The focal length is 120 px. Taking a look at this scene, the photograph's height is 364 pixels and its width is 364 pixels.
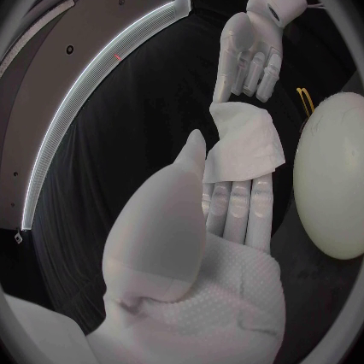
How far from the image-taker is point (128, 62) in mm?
855

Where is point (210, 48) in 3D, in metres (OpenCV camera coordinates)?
(0.256, -0.925, 0.734)

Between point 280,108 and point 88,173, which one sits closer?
point 280,108

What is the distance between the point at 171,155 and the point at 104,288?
0.882m

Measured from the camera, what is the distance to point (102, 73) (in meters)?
0.848

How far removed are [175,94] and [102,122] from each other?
617mm

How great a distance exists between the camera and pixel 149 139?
67.3 cm

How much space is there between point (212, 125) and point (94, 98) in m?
1.177

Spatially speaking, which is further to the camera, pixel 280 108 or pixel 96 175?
pixel 96 175

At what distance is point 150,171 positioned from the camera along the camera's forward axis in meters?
0.638

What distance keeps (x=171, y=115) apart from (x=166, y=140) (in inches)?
5.49

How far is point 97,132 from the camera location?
2.527ft

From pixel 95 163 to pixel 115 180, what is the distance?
0.823 feet

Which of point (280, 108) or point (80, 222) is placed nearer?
point (280, 108)

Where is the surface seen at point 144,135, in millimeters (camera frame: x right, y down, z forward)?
(-231, -231, 682)

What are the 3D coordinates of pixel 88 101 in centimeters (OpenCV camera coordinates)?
(-101.5, -68.8, 89.4)

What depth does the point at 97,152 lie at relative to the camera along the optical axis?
29.08 inches

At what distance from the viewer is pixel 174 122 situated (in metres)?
0.662

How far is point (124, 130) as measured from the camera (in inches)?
28.19

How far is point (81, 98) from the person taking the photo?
862 mm

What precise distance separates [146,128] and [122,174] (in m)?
0.277
